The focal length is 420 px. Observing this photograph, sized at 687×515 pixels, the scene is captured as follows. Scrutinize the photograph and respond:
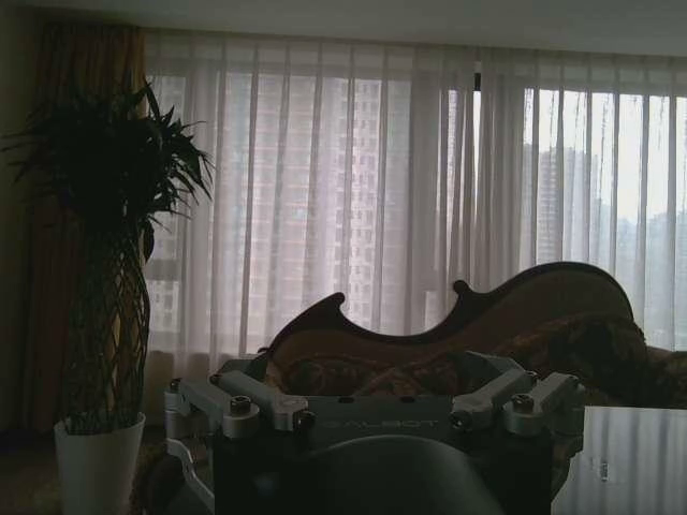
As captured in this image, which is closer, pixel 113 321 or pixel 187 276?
pixel 113 321

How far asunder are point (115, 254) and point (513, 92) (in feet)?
7.643

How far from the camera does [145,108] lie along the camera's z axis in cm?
231.5

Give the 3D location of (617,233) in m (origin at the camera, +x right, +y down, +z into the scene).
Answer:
(1.639, -0.174, 2.503)

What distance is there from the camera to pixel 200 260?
2433 mm

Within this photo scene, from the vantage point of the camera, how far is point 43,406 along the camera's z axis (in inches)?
87.10

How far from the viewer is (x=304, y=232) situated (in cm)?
243.5

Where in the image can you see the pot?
(98, 467)

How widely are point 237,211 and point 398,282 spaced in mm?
1013

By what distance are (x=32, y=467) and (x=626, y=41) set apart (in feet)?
11.939

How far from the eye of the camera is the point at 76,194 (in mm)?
1615

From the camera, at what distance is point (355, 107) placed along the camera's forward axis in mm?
2460

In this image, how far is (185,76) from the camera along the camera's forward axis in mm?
2439

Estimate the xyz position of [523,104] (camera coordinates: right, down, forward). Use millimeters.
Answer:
(1079, -949, 2521)

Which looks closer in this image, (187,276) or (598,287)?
(598,287)

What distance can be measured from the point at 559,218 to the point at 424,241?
0.835 m

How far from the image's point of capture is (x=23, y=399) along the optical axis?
2.220 m
